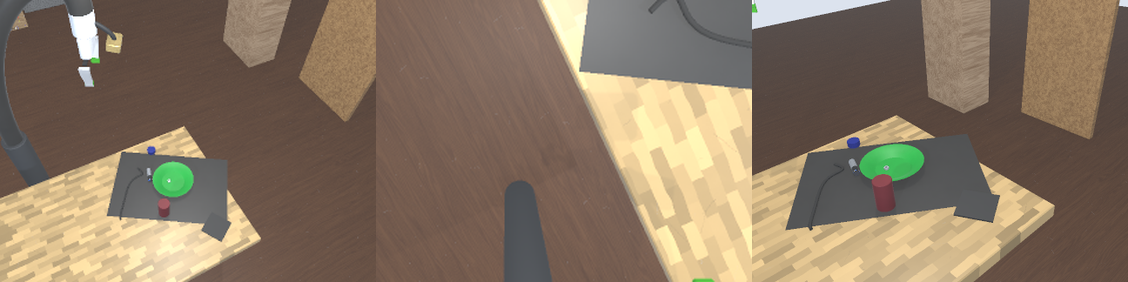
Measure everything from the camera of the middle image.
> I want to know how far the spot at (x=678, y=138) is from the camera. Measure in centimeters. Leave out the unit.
44.5
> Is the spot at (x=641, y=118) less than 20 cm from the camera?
No
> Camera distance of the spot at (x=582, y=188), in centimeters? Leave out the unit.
113.7
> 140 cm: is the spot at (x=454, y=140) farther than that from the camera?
No
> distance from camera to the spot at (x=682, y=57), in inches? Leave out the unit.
16.7
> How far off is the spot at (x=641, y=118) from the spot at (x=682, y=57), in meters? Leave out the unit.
0.079
